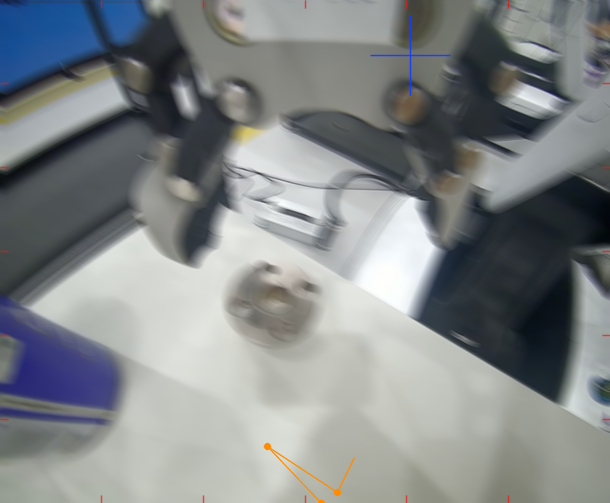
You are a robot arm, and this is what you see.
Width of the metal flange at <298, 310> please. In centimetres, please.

5.5 cm

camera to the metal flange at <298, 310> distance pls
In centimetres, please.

14.0 cm

